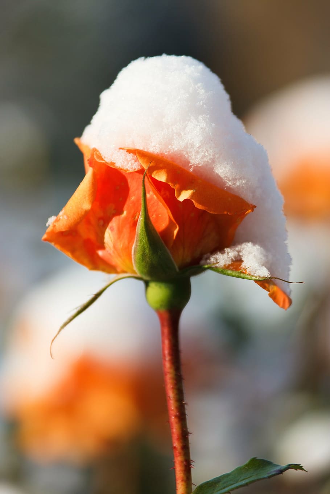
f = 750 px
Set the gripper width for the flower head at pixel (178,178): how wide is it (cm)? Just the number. 6.0
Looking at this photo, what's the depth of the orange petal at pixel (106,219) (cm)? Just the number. 17.2
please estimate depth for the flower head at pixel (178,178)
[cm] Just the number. 15.8
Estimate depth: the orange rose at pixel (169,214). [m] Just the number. 0.165
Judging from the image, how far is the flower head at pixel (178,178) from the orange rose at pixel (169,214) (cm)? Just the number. 1.0
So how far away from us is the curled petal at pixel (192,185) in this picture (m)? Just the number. 0.159
